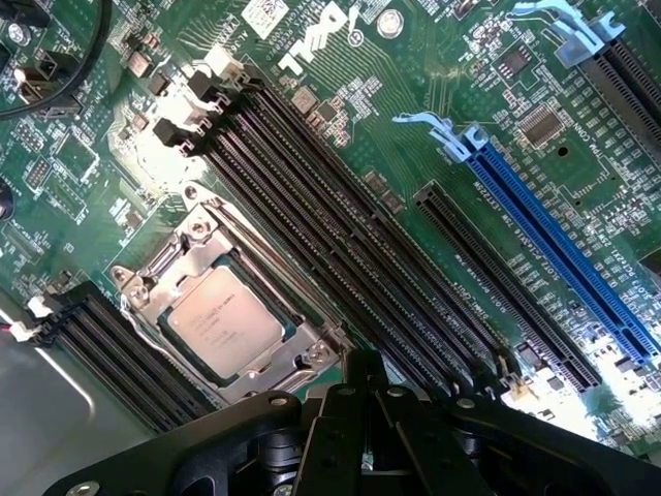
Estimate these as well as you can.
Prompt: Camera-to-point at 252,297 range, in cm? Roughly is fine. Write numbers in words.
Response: sixteen centimetres

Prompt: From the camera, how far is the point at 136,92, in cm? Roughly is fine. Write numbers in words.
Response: fifteen centimetres

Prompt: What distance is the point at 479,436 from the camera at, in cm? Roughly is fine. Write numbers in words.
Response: ten centimetres

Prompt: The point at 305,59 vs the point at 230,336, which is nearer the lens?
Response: the point at 305,59

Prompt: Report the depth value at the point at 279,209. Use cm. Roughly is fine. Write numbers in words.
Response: fifteen centimetres

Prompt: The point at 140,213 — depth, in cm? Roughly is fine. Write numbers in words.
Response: seventeen centimetres

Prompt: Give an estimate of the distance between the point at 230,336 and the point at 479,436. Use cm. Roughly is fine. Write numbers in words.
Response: eleven centimetres

